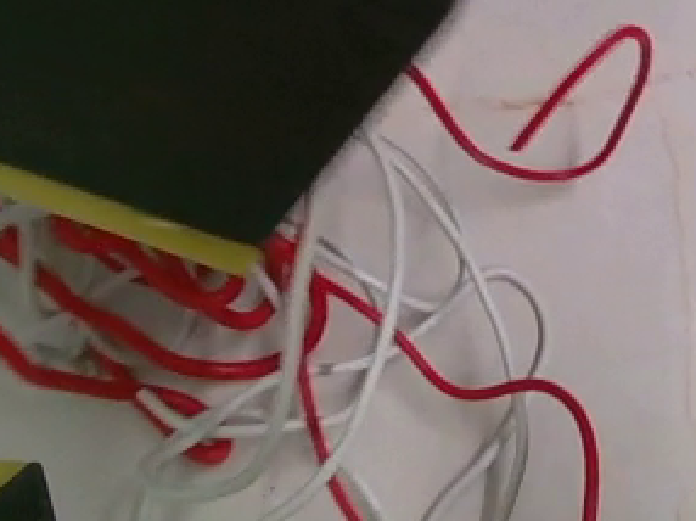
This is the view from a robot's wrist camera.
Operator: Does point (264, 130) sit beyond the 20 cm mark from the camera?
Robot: No
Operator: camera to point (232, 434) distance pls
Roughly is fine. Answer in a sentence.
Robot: It's about 16 cm away.
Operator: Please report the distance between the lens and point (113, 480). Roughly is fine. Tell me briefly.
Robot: Somewhere near 17 cm.
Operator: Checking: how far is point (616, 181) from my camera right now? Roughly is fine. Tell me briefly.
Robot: Maybe 17 cm.
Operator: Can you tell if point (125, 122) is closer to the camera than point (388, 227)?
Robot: Yes
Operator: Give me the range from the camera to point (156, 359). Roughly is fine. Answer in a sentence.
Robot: Point (156, 359) sits about 17 cm away.
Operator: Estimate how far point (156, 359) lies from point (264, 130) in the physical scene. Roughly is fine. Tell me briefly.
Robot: Looks like 10 cm.
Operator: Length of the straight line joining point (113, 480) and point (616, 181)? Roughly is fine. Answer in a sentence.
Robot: They're about 10 cm apart.
